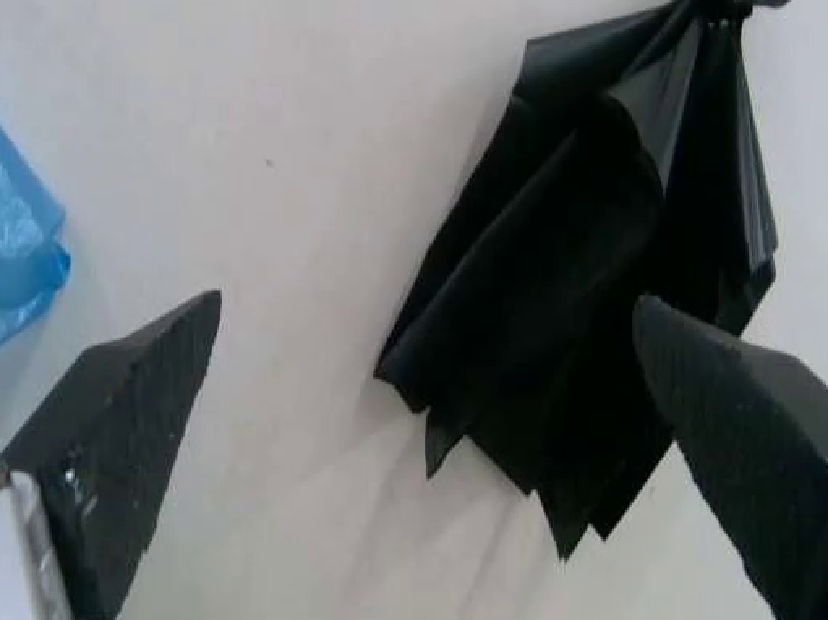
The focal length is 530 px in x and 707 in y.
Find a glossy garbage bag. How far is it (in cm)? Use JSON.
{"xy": [618, 186], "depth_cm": 42.8}
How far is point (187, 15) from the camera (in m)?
0.464
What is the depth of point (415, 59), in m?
0.482
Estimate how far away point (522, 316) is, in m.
0.489
